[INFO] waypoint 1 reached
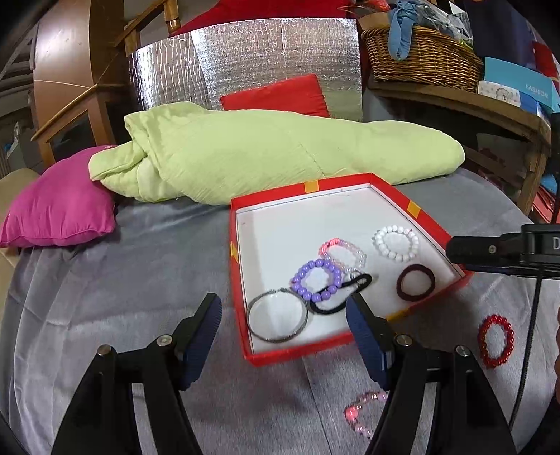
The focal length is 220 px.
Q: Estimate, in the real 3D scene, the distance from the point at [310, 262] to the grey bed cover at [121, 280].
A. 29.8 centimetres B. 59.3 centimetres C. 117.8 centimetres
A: A
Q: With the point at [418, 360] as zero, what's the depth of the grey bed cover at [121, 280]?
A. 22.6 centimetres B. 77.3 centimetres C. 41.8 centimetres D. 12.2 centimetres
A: A
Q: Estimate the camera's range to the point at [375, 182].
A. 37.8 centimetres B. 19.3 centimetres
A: A
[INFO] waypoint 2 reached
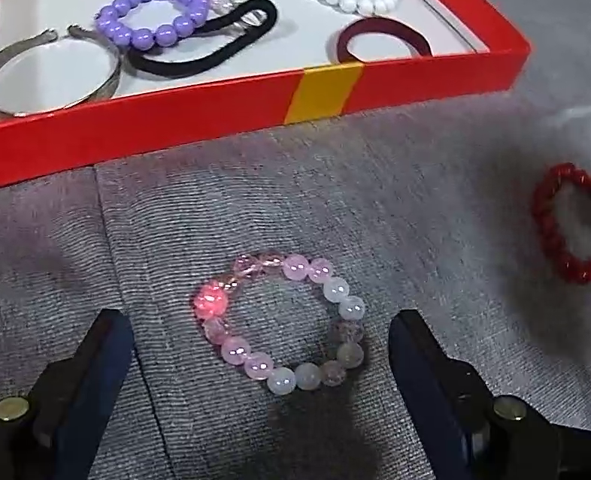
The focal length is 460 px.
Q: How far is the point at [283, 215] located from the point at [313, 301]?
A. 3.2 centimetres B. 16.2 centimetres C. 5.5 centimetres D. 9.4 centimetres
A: A
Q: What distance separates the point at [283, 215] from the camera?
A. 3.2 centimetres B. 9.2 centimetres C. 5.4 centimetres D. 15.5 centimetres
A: D
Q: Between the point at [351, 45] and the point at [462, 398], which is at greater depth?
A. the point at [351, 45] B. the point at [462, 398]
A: A
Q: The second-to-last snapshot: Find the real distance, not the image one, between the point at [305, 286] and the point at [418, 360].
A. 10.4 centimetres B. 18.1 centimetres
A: B
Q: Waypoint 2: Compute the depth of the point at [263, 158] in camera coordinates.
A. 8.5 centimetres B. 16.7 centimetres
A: B
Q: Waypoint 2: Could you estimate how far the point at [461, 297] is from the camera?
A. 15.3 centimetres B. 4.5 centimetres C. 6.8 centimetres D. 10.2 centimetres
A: A
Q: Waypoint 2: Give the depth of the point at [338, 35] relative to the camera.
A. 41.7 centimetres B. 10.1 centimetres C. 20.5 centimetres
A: C
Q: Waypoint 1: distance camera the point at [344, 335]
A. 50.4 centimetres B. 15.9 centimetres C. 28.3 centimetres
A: B
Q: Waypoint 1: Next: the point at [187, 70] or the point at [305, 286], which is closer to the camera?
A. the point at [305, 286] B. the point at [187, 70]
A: A
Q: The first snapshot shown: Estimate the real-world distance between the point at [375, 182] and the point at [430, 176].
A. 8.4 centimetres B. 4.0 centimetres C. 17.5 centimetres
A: C
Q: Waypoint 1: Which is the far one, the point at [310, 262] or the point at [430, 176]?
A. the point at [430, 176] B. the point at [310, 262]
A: A
